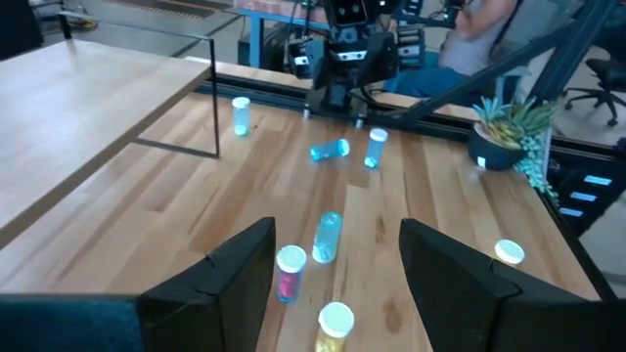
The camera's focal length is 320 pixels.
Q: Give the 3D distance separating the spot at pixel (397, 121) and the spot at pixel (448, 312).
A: 22.9 inches
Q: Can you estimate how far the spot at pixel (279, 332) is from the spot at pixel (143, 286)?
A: 5.6 inches
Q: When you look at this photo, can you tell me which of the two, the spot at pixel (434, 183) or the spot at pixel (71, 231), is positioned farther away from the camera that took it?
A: The spot at pixel (434, 183)
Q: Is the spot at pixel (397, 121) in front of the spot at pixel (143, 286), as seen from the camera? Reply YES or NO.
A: NO
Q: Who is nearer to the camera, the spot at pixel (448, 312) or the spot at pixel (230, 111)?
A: The spot at pixel (448, 312)
